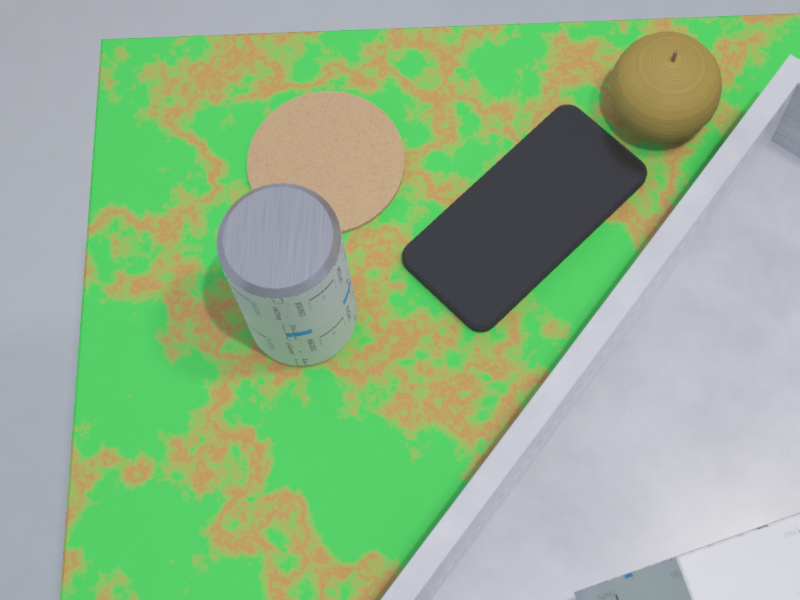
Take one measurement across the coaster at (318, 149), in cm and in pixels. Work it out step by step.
Physical span ≈ 10.0 cm
Opposite edges: (263, 122), (398, 188)
Span in pixels = sqrt((398 - 263)^2 + (188 - 122)^2) = 150 px
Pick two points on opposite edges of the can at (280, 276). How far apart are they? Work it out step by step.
Physical span ≈ 6.4 cm
Opposite edges: (231, 287), (347, 262)
Span in pixels = sqrt((347 - 231)^2 + (287 - 262)^2) = 119 px
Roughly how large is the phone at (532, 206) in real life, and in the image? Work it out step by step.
Physical span ≈ 15.3 cm
Opposite edges: (437, 298), (609, 134)
Span in pixels = sqrt((609 - 437)^2 + (298 - 134)^2) = 238 px
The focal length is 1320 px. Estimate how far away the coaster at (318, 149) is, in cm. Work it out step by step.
Distance from the camera = focal length * physical span / span in pixels = 1320 * 10.0 / 150 = 88.0 cm
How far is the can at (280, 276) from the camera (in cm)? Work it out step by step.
Distance from the camera = focal length * physical span / span in pixels = 1320 * 6.4 / 119 = 71.0 cm
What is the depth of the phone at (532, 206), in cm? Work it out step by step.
Distance from the camera = focal length * physical span / span in pixels = 1320 * 15.3 / 238 = 84.9 cm
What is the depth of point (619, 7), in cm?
195.9
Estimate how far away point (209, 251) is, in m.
0.822
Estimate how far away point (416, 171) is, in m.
0.835
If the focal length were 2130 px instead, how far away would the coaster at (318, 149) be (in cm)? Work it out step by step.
Distance from the camera = focal length * physical span / span in pixels = 2130 * 10.0 / 150 = 142.0 cm
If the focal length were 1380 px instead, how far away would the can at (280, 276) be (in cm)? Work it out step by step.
Distance from the camera = focal length * physical span / span in pixels = 1380 * 6.4 / 119 = 74.2 cm
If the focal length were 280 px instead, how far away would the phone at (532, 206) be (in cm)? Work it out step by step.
Distance from the camera = focal length * physical span / span in pixels = 280 * 15.3 / 238 = 18.0 cm
